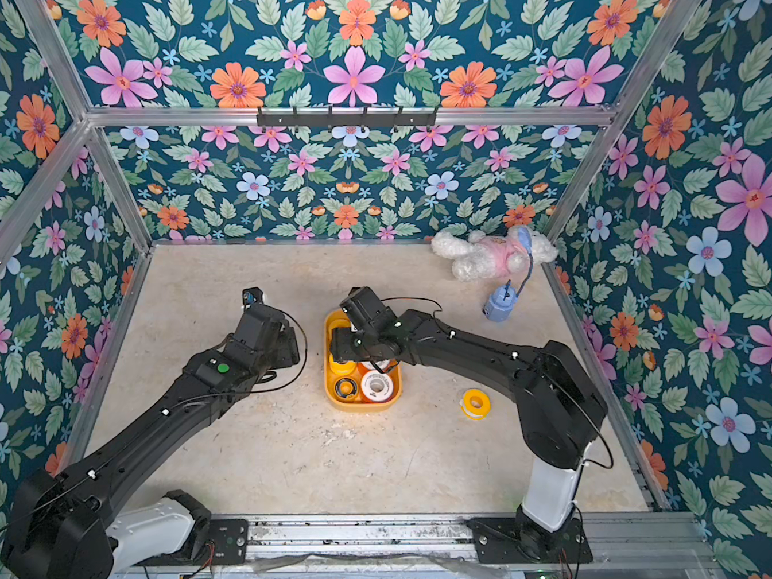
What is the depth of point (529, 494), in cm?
63.1
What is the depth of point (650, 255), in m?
0.882
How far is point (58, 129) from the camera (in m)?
0.886
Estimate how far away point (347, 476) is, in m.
0.828
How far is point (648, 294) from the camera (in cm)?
88.8
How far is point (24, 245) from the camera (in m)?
0.793
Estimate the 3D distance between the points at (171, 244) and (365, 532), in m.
0.917
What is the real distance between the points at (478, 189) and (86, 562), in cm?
109.6
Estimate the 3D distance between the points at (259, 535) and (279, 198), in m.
0.789
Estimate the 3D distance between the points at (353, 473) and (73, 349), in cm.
67.3
